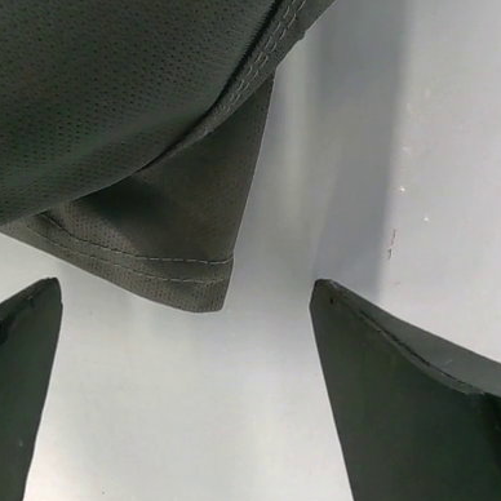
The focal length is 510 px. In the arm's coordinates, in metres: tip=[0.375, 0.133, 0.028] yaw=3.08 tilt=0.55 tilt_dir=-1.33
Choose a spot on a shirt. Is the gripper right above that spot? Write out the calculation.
Shirt: pixel (171, 247)
Going straight down, the gripper lands at: (185, 287)
Error right in the image ≈ -0.004 m
Error up in the image ≈ 0.013 m
Image right, in the arm's axes = (cos(yaw), sin(yaw)) = (cos(3.08), sin(3.08)) = (-0.998, 0.062)
Image up, in the arm's axes = (-sin(yaw), cos(yaw)) = (-0.062, -0.998)
Move = error right · image right + error up · image up = -0.004 · (-0.998, 0.062) + 0.013 · (-0.062, -0.998) = (0.003, -0.013) m
New position = tip + move = (0.375, 0.133) + (0.003, -0.013) = (0.378, 0.120) m
Distance to move = √(0.003² + (-0.013)²) = 0.013 m
Lined up (within 0.02 m)? 0.013 < 0.02, so yes
